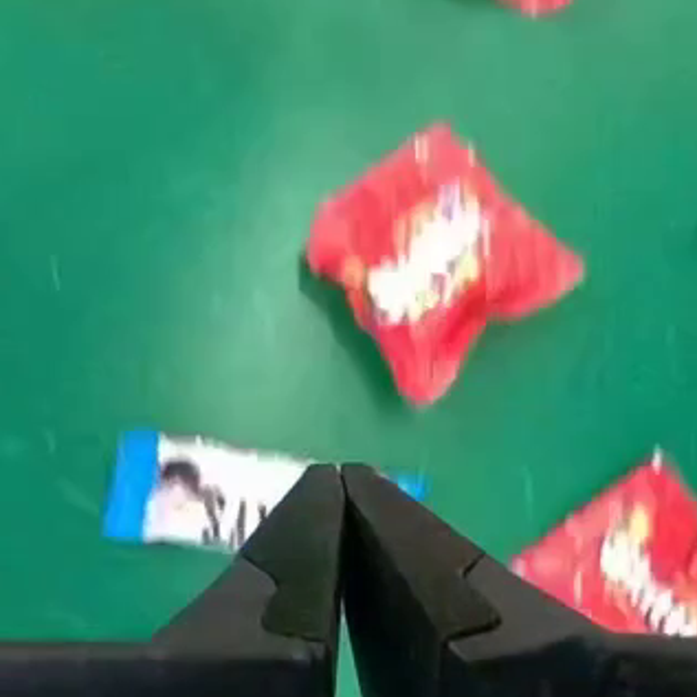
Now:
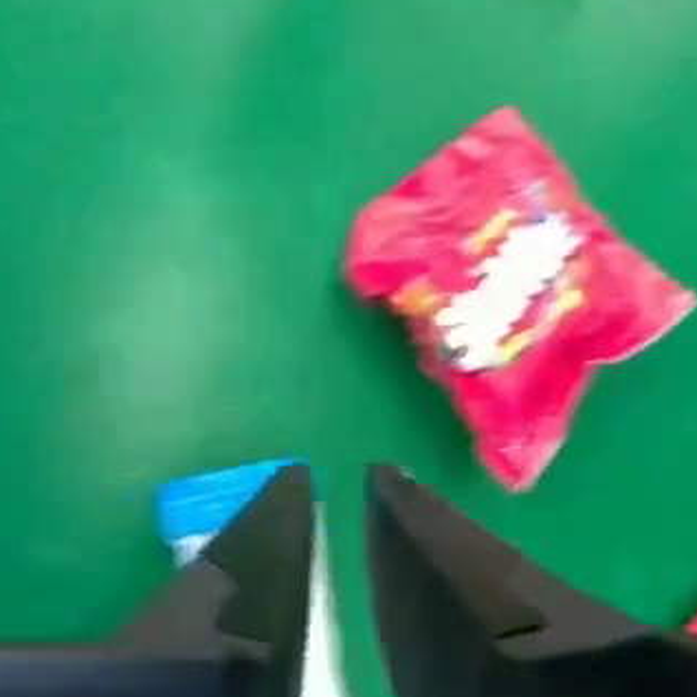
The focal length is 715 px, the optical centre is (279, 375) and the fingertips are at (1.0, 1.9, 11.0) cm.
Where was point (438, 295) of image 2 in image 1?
[373, 272]
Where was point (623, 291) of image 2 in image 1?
[518, 263]
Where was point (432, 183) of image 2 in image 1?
[374, 186]
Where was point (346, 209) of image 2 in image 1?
[311, 208]
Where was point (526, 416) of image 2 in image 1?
[434, 357]
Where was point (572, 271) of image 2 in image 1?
[475, 250]
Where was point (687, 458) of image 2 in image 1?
[584, 390]
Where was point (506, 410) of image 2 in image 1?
[419, 352]
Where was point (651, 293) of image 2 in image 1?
[544, 265]
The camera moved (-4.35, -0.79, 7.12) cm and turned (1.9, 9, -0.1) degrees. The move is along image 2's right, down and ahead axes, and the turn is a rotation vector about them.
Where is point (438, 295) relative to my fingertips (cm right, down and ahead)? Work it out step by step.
Same point in image 1: (373, 272)
Lens distortion: small
Without the rotation = (373, 272) rotated by (-1.9, -9, 0.1) degrees = (260, 297)
Parallax in x = 260 - 438 = -178 px
Pixels from centre = 260 - 279 = -19 px
Depth = (focal length * move right - pixels from centre * move ahead) / parallax = (715 * (-4.35) - (-19) * 7.12) / (-178) = (-3110.25 - (-135.28)) / (-178) = -2974.97 / (-178) = 16.7 cm
Right of the camera = (x - centre x) * depth / focal length = (438 - 279) * 16.7 / 715 = 3.7 cm
Down from the camera = (y - centre y) * depth / focal length = (295 - 375) * 16.7 / 715 = -1.9 cm
From the fingertips = (right, down, depth) - fingertips = (3.7, -1.9, 16.7) - (1.0, 1.9, 11.0) = (2.7, -3.8, 5.7) cm
If I closed now, would that point be between the fingertips? no
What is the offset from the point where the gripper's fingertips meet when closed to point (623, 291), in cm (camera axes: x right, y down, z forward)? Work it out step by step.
Same point in image 1: (518, 263)
Lens distortion: small
Without the rotation = (518, 263) rotated by (-1.9, -9, 0.1) degrees = (398, 291)
Parallax in x = 398 - 623 = -225 px
Pixels from centre = 398 - 279 = 119 px
Depth = (focal length * move right - pixels from centre * move ahead) / parallax = (715 * (-4.35) - 119 * 7.12) / (-225) = (-3110.25 - 847.28) / (-225) = -3957.53 / (-225) = 17.6 cm
Right of the camera = (x - centre x) * depth / focal length = (623 - 279) * 17.6 / 715 = 8.5 cm
Down from the camera = (y - centre y) * depth / focal length = (291 - 375) * 17.6 / 715 = -2.1 cm
From the fingertips = (right, down, depth) - fingertips = (8.5, -2.1, 17.6) - (1.0, 1.9, 11.0) = (7.5, -4.0, 6.6) cm
If I closed now, would that point be between the fingertips? no
